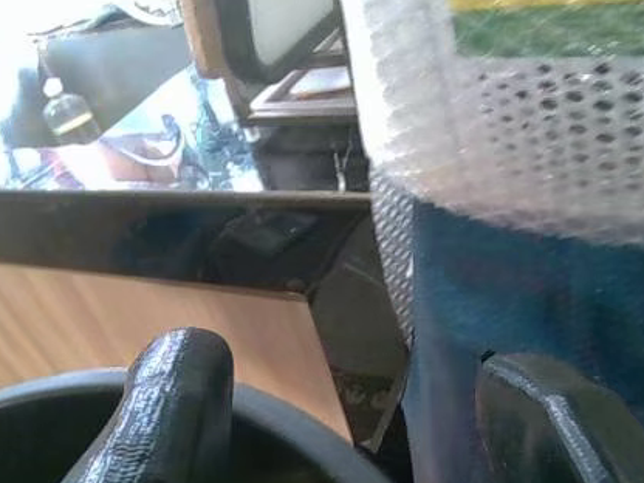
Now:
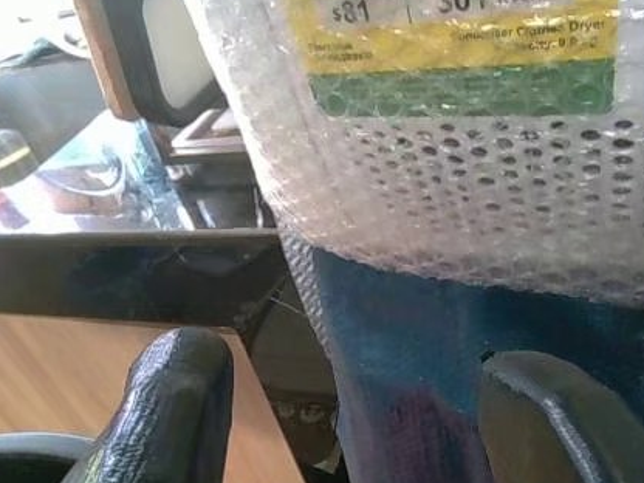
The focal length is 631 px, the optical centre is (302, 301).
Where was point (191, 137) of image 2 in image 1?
[270, 99]
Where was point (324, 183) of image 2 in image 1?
[449, 131]
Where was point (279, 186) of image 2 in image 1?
[395, 135]
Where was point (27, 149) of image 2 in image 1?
[89, 115]
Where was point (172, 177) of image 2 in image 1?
[249, 139]
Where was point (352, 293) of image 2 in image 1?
[452, 254]
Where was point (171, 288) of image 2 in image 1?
[241, 251]
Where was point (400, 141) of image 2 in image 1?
[544, 85]
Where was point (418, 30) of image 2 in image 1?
out of view
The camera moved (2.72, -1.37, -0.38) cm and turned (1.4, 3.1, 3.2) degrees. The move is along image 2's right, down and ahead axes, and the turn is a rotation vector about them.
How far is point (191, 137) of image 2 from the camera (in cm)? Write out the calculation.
Same point in image 1: (270, 99)
Lens distortion: small
Corrected for the turn = (270, 99) rotated by (-1.4, -3.1, -3.2) degrees = (225, 118)
Shift in x = 225 - 191 = 34 px
Pixels from centre = 225 - 302 = -77 px
Depth = (focal length × move right - pixels from centre × move ahead) / shift = (631 × 2.72 - (-77) × (-0.38)) / 34 = (1716.32 - 29.26) / 34 = 1687.06 / 34 = 49.6 cm
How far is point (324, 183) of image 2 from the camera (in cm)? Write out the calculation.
Same point in image 1: (449, 131)
Lens distortion: small
Corrected for the turn = (449, 131) rotated by (-1.4, -3.1, -3.2) degrees = (404, 142)
Shift in x = 404 - 324 = 80 px
Pixels from centre = 404 - 302 = 102 px
Depth = (focal length × move right - pixels from centre × move ahead) / shift = (631 × 2.72 - 102 × (-0.38)) / 80 = (1716.32 - (-38.76)) / 80 = 1755.08 / 80 = 21.9 cm
